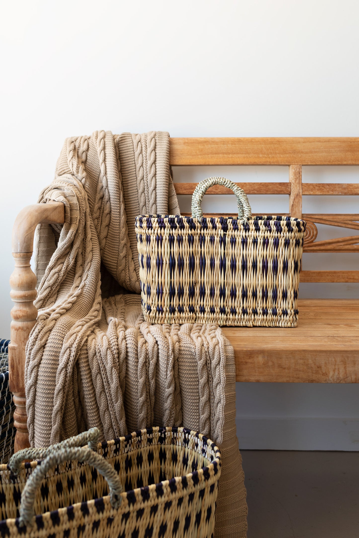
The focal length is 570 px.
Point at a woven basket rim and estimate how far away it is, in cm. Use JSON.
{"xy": [218, 219], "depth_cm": 113.5}
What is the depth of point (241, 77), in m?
1.494
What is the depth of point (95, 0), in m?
1.482
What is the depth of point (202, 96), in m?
1.506
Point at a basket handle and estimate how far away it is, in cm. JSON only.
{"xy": [57, 460], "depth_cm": 82.5}
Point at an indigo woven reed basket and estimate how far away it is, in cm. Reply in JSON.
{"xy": [219, 266], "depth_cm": 114.8}
